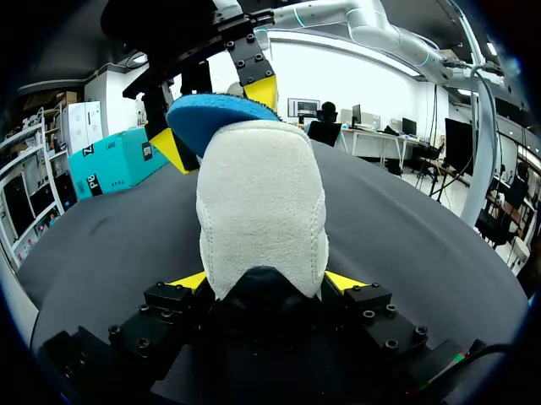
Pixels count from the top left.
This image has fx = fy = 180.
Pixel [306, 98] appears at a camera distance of 2.80 m.
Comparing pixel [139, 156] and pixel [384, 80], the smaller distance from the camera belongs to pixel [139, 156].
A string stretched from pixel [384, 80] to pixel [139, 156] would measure 4.60 m.
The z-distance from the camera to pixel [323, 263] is 0.08 m.
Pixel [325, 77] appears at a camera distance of 2.62 m.
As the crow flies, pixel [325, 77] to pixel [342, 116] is 0.85 m.
